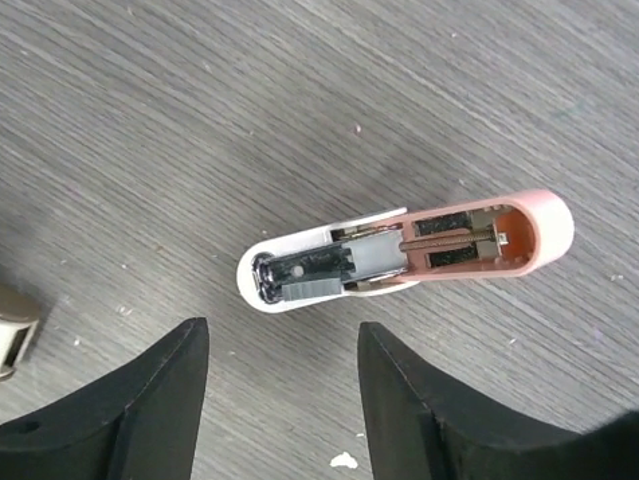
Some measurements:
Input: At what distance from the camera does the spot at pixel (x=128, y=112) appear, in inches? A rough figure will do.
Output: 8 inches
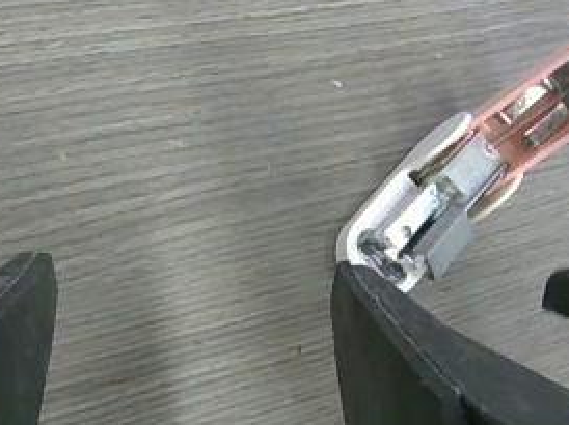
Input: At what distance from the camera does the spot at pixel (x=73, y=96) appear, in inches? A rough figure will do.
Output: 9 inches
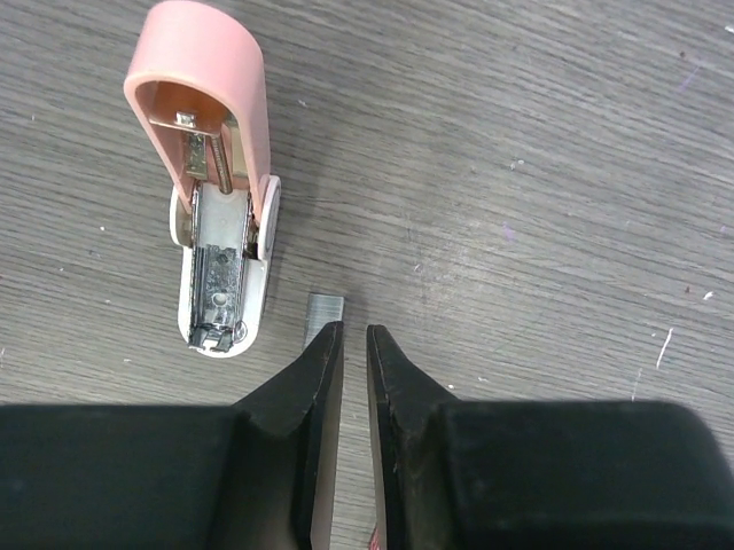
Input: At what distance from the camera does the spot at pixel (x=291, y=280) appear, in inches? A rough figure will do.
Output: 6 inches
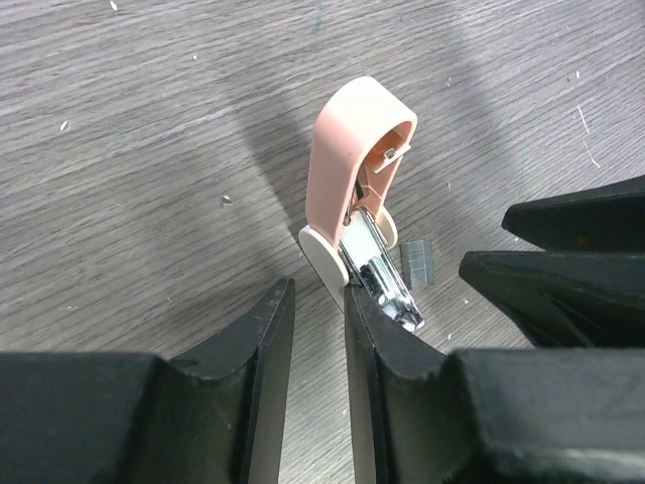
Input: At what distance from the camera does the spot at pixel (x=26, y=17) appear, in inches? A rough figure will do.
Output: 5 inches
